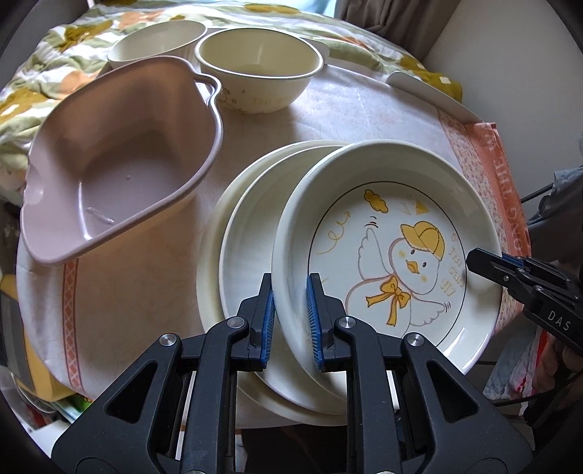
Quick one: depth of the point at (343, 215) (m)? approximately 0.144 m
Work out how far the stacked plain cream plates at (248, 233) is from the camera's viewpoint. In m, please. approximately 0.121 m
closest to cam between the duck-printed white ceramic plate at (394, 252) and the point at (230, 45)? the duck-printed white ceramic plate at (394, 252)
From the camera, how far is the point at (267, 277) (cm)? approximately 10.7 cm
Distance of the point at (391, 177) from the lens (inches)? approximately 6.1 in
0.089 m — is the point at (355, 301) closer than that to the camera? no
